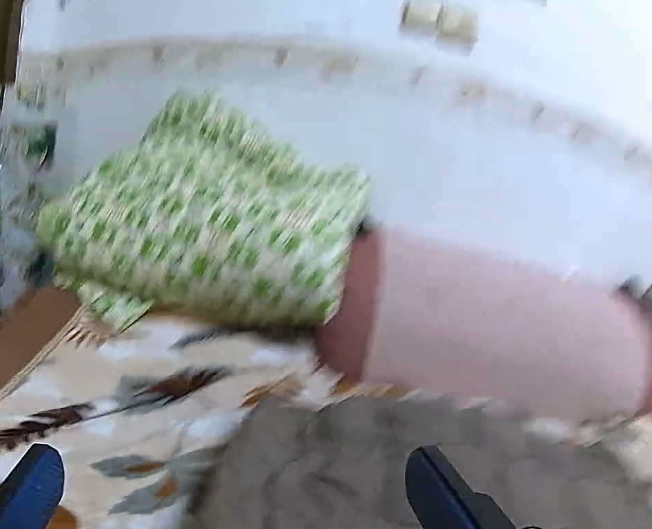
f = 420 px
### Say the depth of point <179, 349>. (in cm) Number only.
58.5

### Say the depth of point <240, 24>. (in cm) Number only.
86.0

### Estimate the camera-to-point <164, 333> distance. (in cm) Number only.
61.6

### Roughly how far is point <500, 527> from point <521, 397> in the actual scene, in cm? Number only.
69.2

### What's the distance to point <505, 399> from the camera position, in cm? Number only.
66.4

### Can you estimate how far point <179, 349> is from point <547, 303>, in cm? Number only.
66.1

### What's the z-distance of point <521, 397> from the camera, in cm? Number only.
66.5

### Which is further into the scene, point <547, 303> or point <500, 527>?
point <547, 303>

